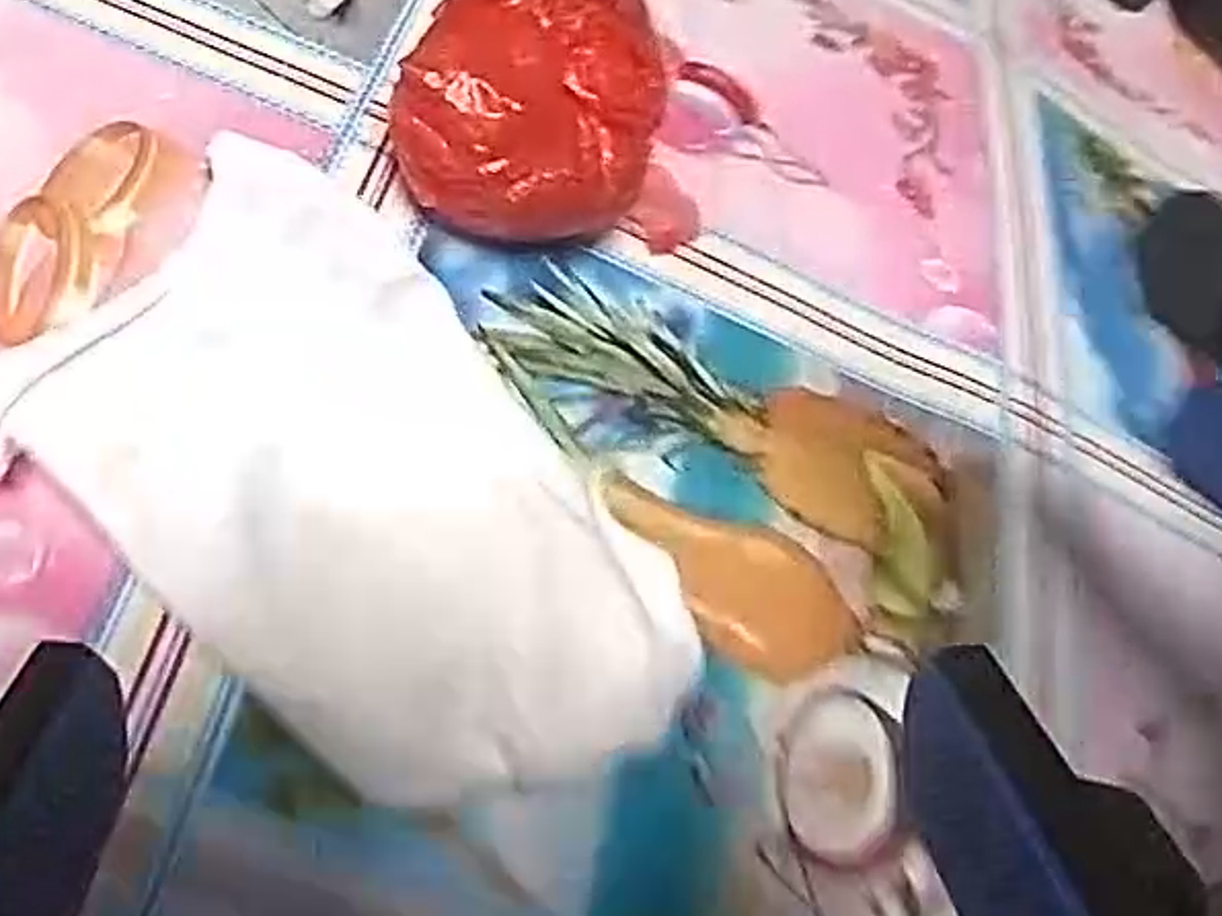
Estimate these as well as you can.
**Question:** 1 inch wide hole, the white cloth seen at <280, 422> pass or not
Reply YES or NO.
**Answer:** NO

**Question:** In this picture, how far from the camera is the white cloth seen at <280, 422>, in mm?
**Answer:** About 175 millimeters

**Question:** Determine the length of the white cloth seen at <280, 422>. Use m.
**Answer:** About 0.100 meters

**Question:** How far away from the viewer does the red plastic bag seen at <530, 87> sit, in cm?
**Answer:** About 21.2 centimeters

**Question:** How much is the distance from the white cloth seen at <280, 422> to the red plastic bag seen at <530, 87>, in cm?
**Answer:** About 7.4 centimeters

